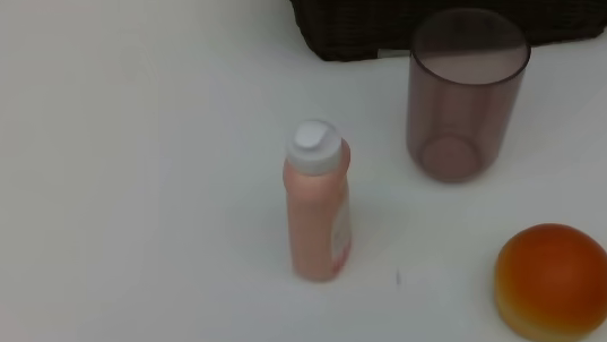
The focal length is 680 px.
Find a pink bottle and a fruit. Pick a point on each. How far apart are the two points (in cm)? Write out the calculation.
Pink bottle: pixel (318, 206), depth ≈ 34.9 cm
Fruit: pixel (554, 283), depth ≈ 36.6 cm
Gap across the image ≈ 13.1 cm
Depth gap = 36.6 − 34.9 = 1.7 cm
Total distance = √(gap across the image² + depth gap²) = √(13.1² + 1.7²) = 13.2 cm
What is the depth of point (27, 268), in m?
0.415
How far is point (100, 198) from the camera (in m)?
0.446
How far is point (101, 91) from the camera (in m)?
0.501
